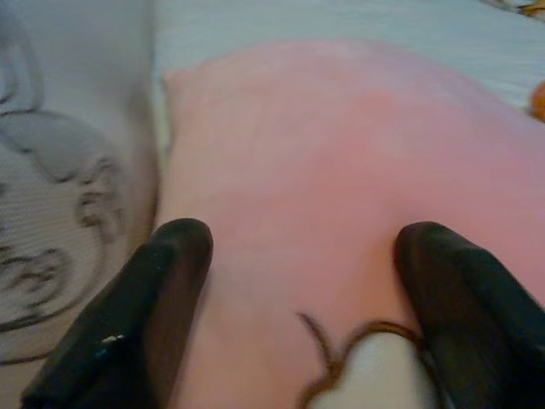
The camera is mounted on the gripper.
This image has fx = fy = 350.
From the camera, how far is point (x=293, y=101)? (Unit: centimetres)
Approx. 17.4 centimetres.
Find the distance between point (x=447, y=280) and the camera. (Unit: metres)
Approx. 0.075 metres.
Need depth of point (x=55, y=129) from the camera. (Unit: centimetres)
Approx. 14.0 centimetres.
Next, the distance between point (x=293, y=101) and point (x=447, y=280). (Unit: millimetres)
Approx. 123 millimetres.
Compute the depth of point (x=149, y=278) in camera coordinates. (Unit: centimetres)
Approx. 6.7 centimetres.
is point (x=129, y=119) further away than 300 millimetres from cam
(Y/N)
N.
